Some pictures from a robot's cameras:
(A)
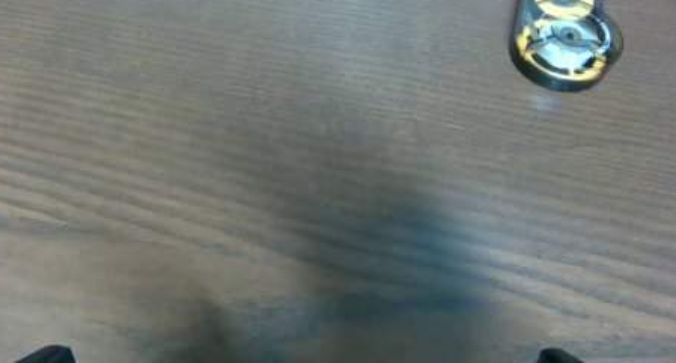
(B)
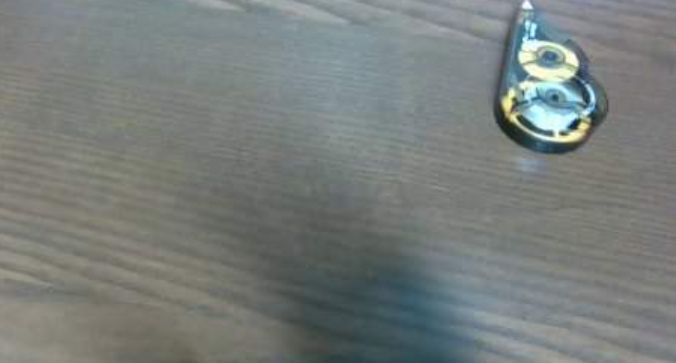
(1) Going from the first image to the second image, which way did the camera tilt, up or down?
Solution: Up.
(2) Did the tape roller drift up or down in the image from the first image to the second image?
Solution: Down.
